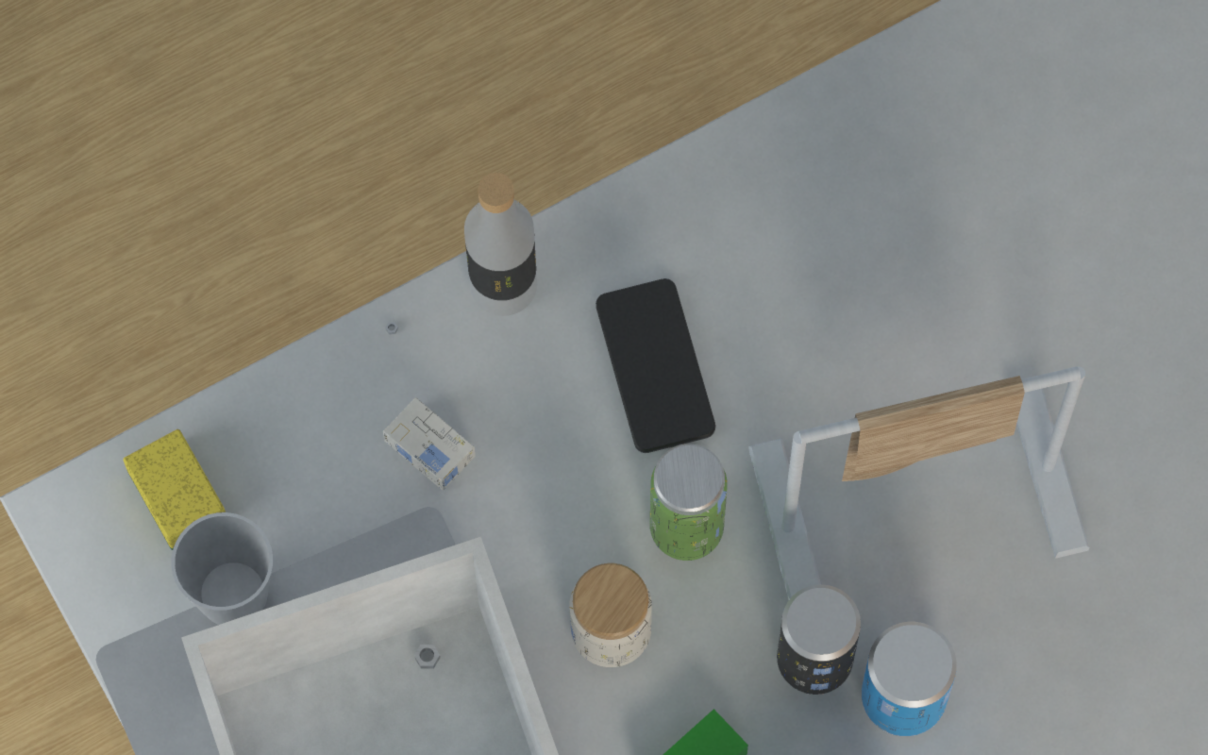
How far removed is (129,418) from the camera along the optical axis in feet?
14.036

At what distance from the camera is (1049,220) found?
363.2 centimetres

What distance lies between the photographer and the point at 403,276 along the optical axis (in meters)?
4.328

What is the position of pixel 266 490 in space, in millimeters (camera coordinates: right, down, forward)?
(-295, 99, 3554)

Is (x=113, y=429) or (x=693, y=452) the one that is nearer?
(x=693, y=452)

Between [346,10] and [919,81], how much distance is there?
3.119 ft

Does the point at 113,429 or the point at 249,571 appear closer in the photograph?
the point at 249,571

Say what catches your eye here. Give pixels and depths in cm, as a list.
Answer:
- nut [428,663]: 348.9 cm

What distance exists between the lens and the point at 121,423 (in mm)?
4277

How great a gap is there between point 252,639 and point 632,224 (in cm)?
54.4

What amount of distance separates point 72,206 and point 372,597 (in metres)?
1.110

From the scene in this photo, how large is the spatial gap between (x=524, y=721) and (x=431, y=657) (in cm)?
12.3

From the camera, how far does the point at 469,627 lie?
138.18 inches

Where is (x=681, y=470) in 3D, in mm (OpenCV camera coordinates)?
(65, 78, 3405)

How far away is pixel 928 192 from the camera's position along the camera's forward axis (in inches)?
143.37

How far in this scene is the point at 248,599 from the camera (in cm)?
341.6

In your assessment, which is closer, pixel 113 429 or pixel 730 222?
pixel 730 222

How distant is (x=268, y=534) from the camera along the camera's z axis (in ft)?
11.618
